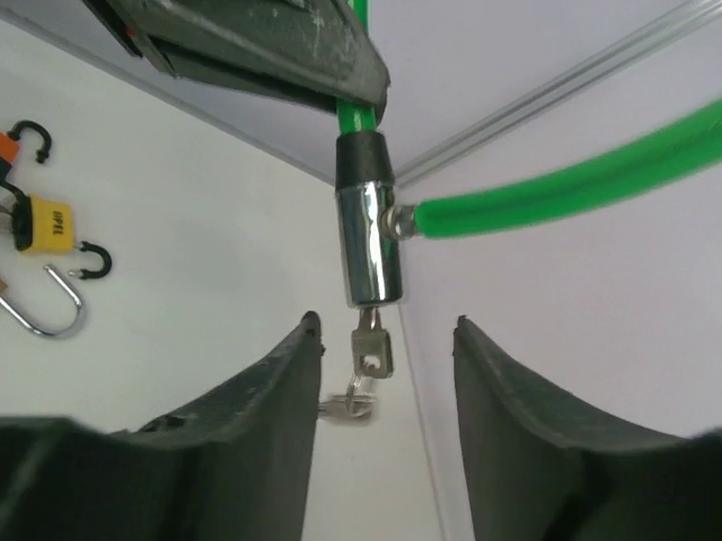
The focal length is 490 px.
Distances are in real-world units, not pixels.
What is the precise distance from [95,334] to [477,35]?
1.980ft

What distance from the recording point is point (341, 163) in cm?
15.6

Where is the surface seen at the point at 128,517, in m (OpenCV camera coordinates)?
(-0.021, 0.023, 0.045)

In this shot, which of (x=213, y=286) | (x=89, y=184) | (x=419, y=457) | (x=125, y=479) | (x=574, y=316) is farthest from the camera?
(x=419, y=457)

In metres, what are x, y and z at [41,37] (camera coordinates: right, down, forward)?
(-0.338, -0.248, 0.536)

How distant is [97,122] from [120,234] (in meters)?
0.133

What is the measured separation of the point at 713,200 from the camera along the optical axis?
2.018 feet

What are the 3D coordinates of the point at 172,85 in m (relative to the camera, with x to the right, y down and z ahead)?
(-0.253, -0.250, 0.671)

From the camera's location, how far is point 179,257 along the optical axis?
0.555 metres

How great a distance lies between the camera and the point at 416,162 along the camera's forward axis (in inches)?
36.42

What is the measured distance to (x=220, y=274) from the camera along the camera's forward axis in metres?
0.590

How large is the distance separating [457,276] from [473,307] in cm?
6.1

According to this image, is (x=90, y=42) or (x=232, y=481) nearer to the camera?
(x=232, y=481)

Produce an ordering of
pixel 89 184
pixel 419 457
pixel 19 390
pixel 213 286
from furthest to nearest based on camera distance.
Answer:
pixel 419 457, pixel 213 286, pixel 89 184, pixel 19 390

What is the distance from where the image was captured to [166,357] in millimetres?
498

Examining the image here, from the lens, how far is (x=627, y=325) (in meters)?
0.650

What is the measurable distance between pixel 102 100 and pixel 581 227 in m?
0.656

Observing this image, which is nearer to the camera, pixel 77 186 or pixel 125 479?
pixel 125 479

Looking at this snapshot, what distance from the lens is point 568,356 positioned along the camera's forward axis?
0.694 m

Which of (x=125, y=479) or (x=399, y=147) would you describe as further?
(x=399, y=147)

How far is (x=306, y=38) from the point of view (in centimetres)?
15.7

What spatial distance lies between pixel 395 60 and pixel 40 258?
0.511 meters

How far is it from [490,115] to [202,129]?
475 millimetres
